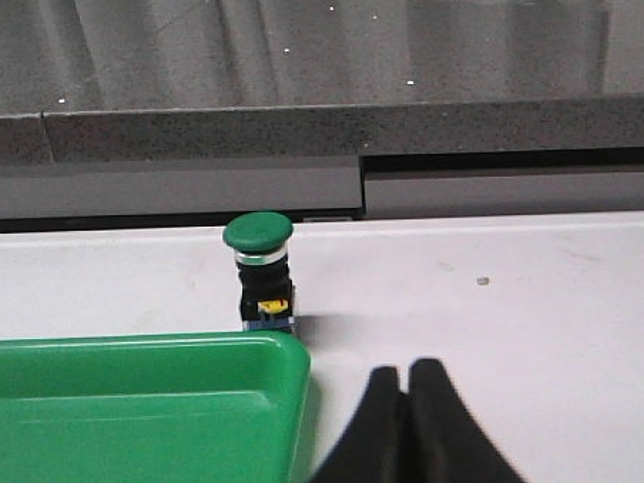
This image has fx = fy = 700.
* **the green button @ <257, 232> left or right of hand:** left
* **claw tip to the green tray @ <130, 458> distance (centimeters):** 28.1
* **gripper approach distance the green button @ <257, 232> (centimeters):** 26.3
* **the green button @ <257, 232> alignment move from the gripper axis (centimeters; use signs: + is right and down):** -8.4, 7.0
